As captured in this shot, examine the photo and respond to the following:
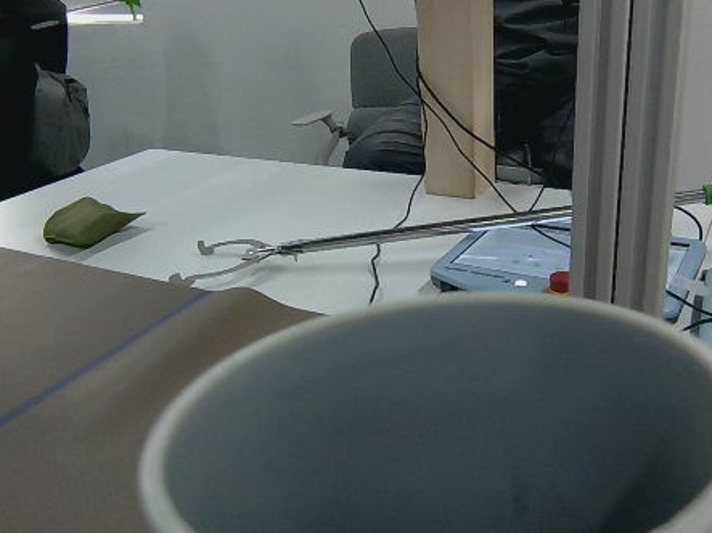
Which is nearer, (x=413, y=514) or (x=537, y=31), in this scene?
(x=413, y=514)

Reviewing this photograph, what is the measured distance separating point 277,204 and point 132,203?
0.884 feet

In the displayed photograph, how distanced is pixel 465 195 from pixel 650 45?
0.812m

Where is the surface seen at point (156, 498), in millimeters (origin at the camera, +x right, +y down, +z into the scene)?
(-29, 34, 111)

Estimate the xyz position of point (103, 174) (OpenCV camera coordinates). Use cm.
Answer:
(-50.3, -18.5, 152.0)

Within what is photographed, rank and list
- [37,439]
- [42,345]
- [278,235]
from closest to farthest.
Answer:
[37,439] → [42,345] → [278,235]

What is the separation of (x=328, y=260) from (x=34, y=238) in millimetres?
499

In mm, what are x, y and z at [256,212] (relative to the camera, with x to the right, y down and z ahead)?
(-165, -90, 1251)

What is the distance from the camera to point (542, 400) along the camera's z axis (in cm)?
14.4

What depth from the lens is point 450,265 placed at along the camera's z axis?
92.8 centimetres

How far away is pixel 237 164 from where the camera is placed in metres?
1.528

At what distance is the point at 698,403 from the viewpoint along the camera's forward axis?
0.120 meters

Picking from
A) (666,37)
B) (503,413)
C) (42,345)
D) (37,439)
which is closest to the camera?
(503,413)

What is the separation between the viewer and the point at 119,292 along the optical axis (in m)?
0.761

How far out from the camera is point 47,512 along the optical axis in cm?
47.4

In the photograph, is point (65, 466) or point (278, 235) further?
point (278, 235)

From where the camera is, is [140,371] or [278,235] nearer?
[140,371]

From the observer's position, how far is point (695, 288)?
82.1cm

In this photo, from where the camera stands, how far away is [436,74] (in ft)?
3.871

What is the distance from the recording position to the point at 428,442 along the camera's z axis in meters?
0.148

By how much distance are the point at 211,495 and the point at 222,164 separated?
144.8 cm

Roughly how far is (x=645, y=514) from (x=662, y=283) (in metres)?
0.389

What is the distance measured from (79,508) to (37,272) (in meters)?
0.417
